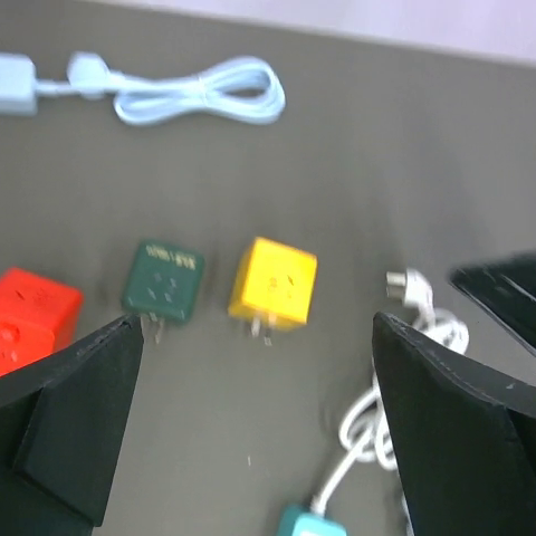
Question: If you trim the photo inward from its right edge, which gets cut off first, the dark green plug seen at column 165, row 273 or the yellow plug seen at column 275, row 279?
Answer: the yellow plug

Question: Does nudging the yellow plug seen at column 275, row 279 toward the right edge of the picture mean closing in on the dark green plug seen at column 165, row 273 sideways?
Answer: no

